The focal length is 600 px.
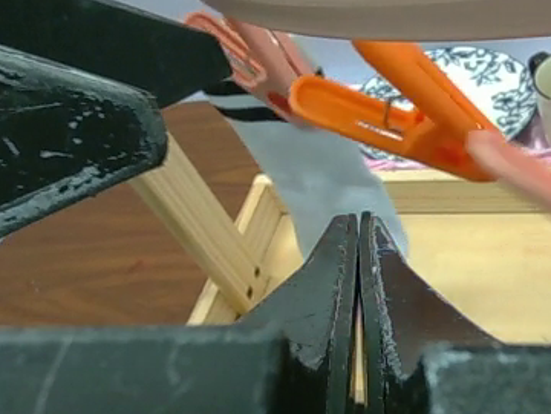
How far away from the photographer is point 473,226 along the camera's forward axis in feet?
1.802

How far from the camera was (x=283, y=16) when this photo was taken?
146 mm

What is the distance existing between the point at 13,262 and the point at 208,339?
81.9cm

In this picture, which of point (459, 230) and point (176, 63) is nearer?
point (176, 63)

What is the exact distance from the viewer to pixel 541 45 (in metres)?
0.692

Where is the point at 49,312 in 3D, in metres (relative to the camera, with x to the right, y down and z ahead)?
(-0.242, 0.112, 0.703)

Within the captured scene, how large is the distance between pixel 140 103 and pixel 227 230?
0.437 m

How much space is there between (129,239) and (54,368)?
0.719m

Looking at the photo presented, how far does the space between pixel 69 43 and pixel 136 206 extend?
0.621 meters

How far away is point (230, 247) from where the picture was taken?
0.545 meters

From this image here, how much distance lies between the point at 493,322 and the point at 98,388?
0.490 meters

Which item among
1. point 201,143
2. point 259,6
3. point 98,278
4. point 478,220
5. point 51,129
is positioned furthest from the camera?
point 201,143

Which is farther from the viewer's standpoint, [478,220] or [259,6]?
[478,220]

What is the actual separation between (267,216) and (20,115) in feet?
1.756

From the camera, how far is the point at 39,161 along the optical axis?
10.3 cm

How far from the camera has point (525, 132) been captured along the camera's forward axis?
1.943 feet

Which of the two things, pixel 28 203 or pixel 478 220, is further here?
pixel 478 220

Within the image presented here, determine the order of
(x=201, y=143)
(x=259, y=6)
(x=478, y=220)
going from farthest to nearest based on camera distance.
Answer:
1. (x=201, y=143)
2. (x=478, y=220)
3. (x=259, y=6)

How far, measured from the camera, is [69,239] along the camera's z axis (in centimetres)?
78.1

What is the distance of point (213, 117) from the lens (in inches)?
33.74

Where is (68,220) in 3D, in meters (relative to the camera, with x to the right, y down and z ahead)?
(-0.260, 0.015, 0.811)

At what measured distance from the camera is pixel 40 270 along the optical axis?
29.92 inches

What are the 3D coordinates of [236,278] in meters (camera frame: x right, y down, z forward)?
(-0.033, 0.063, 0.554)
